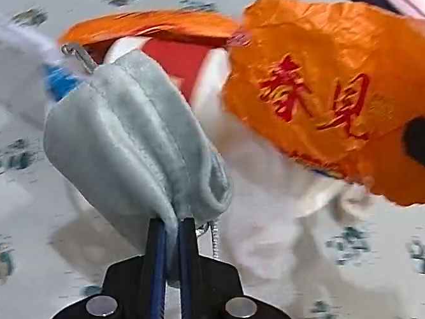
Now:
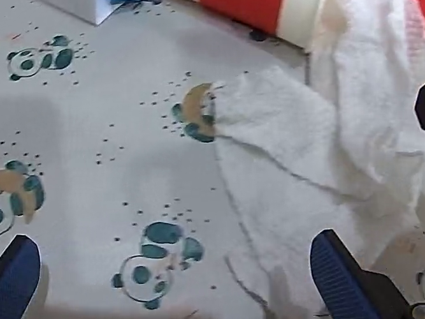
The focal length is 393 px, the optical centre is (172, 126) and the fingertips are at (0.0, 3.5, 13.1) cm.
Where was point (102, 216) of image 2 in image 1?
[53, 281]
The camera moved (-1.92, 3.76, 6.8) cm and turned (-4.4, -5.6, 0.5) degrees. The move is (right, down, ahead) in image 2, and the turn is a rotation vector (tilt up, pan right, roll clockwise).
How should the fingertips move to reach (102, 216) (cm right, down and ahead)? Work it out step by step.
In image 1: (53, 281)
Lens distortion: too large to triangulate
Estimated depth ≈ 15.1 cm
Right of the camera = (x - centre x) * depth / focal length = (102 - 172) * 15.1 / 393 = -2.7 cm
Down from the camera = (y - centre y) * depth / focal length = (216 - 126) * 15.1 / 393 = 3.5 cm
Offset = (right, down, depth) - fingertips = (-2.7, 3.5, 15.1) - (0.0, 3.5, 13.1) = (-2.7, 0.0, 2.0) cm
Between the fingers? no
